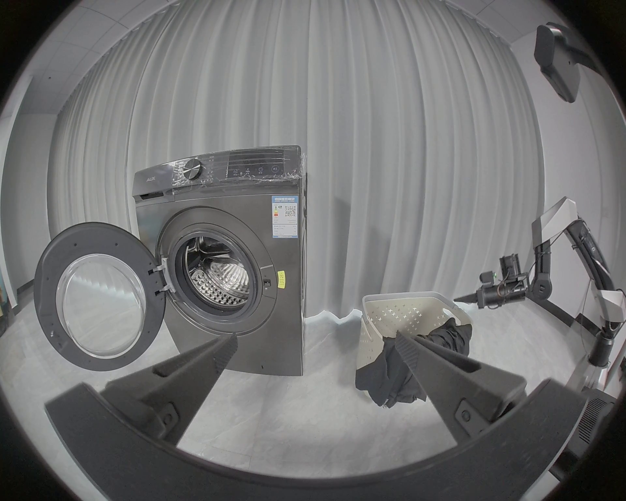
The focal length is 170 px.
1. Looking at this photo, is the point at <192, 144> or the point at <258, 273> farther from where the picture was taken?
The point at <192, 144>
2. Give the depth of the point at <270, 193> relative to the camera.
0.419 m
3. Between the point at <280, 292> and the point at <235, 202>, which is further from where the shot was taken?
The point at <280, 292>
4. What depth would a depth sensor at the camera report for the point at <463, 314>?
0.481 m
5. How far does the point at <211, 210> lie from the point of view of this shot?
0.434 m
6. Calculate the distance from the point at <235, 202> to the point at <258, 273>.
0.216 m
